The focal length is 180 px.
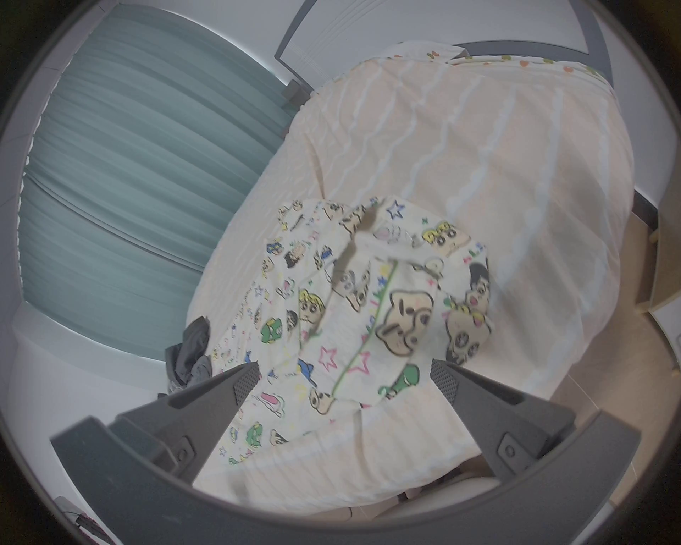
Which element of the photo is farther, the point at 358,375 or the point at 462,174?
the point at 462,174

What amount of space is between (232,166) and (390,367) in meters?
1.669

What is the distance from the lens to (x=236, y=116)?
1.020 m

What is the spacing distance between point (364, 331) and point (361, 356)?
2.1cm

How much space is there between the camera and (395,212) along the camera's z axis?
0.702 ft

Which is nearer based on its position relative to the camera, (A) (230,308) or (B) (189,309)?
(A) (230,308)

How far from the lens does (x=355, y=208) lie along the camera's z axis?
230 millimetres

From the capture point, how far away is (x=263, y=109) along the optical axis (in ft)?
3.590

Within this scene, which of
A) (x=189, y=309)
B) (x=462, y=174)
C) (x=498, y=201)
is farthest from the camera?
(x=189, y=309)

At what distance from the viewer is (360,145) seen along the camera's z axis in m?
0.326

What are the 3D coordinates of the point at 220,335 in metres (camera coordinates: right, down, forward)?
(-0.378, 0.198, 0.502)

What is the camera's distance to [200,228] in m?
1.321

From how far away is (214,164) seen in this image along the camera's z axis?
1.124 metres

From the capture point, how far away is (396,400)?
13.8 cm

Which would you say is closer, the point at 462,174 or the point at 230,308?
the point at 462,174

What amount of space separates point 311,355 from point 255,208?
2.504ft

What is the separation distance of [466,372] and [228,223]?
1773mm

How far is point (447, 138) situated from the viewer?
19.3 cm

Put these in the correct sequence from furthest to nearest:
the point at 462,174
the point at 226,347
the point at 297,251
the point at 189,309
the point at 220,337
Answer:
the point at 189,309
the point at 220,337
the point at 226,347
the point at 297,251
the point at 462,174

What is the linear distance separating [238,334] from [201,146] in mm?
1477

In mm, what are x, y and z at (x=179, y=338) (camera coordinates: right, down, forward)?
(-1943, 797, 1702)

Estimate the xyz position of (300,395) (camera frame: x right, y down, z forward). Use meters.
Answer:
(-0.048, 0.149, 0.197)

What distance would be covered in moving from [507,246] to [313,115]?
661 mm
